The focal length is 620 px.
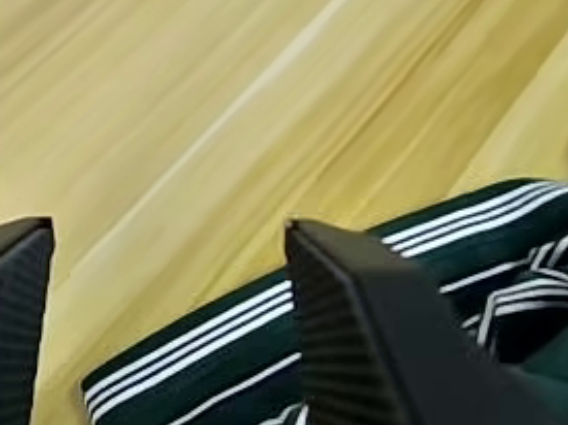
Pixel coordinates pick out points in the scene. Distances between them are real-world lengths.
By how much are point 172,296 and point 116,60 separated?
116 millimetres

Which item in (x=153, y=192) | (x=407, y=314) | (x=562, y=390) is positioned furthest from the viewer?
(x=153, y=192)

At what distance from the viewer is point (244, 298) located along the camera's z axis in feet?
0.677

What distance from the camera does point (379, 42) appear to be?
0.280 metres

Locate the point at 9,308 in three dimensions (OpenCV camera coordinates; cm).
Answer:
(-3.5, 1.2, 7.5)

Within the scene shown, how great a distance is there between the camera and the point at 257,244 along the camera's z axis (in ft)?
0.748

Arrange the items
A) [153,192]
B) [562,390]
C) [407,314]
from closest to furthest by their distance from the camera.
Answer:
[407,314]
[562,390]
[153,192]

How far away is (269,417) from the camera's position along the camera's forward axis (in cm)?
19.0

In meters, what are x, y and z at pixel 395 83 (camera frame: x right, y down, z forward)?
(0.044, -0.053, 0.269)

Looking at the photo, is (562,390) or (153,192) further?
(153,192)

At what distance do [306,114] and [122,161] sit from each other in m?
0.077

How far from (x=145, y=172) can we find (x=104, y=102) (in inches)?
1.64

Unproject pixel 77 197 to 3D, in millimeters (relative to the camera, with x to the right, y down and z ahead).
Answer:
(-80, -6, 233)

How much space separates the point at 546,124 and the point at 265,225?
0.373ft

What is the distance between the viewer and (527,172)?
249mm

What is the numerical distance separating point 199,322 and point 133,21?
0.153 m

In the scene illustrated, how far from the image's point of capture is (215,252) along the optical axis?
0.740ft

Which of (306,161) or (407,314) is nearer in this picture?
(407,314)

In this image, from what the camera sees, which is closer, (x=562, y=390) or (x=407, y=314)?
(x=407, y=314)

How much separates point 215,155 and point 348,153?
1.99 inches

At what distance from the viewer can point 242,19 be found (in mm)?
283

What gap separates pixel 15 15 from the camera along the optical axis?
0.281m

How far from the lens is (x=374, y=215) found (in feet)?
0.777
